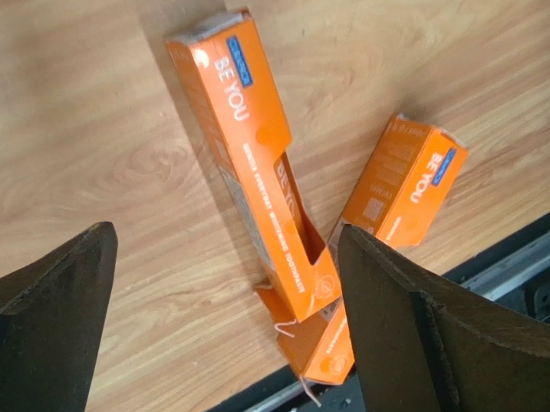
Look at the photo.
Question: Distance from the jaw tips to the orange carton seen at x=418, y=158 along the approach axis? Say it as you would aloud.
Answer: Ten centimetres.

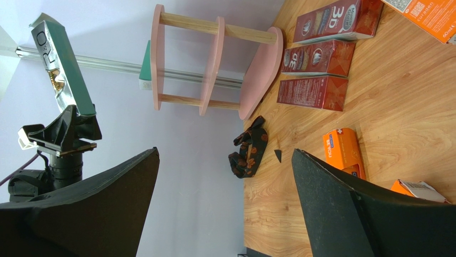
Question: Distance from the jaw tips to the orange carton seen at x=342, y=152 along the approach axis? Say it as you would aloud.
Answer: Ten centimetres.

